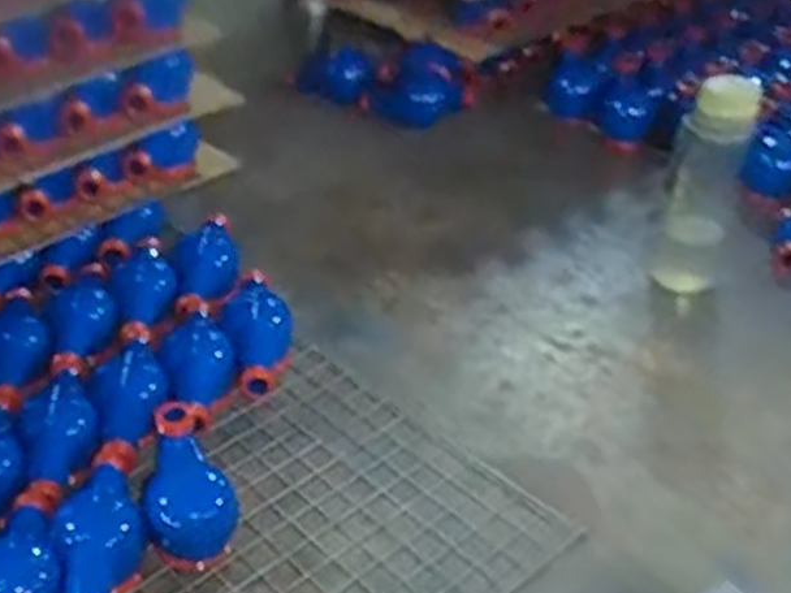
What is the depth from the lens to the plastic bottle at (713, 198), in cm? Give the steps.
Opposite edges: (733, 75), (673, 295)
Actual size across the line of sight ≈ 29.1 cm
Apparent size = sqrt((733 - 673)^2 + (295 - 75)^2) = 228 px
Focal length ≈ 1000 px
Depth = focal length * actual size / apparent size = 1000 * 29.1 / 228 = 127.6 cm
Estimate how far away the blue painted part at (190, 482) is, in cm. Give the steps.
Opposite edges: (156, 411), (214, 561)
Actual size across the line of sight ≈ 16.9 cm
Apparent size = sqrt((214 - 156)^2 + (561 - 411)^2) = 161 px
Depth = focal length * actual size / apparent size = 1000 * 16.9 / 161 = 105.0 cm
